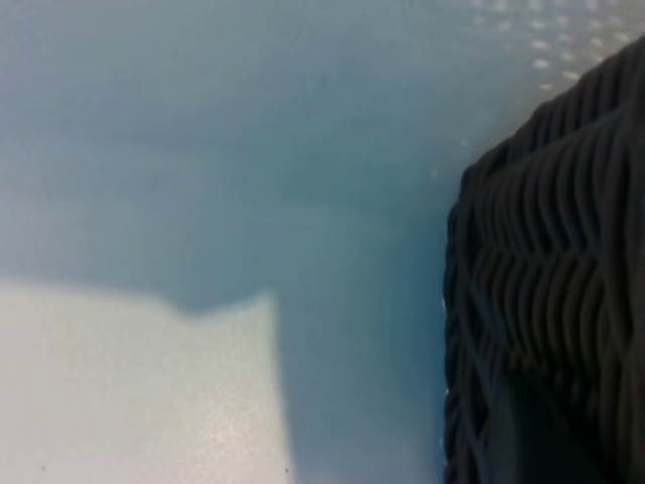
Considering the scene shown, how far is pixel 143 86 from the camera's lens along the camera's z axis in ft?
0.384

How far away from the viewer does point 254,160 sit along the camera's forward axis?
127 millimetres

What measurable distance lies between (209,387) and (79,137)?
6.5 cm

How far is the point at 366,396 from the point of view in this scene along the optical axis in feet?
0.469

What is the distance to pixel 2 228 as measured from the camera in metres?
0.110

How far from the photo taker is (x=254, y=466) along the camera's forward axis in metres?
0.133

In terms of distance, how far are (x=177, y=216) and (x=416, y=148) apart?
65mm

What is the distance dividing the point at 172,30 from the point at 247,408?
0.092 m

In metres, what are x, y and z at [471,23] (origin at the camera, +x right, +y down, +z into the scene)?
(0.039, -0.056, 0.144)

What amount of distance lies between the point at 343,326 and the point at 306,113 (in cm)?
5.6

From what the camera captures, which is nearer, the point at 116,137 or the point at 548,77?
the point at 116,137

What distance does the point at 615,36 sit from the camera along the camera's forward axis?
161mm

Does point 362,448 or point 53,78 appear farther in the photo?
point 362,448

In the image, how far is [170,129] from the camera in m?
0.120

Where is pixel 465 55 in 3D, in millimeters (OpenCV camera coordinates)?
(37, -47, 144)

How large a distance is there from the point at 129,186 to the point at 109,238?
13mm

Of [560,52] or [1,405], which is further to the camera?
[560,52]

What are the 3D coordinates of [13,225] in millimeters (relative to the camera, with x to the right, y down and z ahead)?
(-66, -1, 110)

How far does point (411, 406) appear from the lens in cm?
14.8

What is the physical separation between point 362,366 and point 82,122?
0.299 feet

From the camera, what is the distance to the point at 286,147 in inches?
5.09
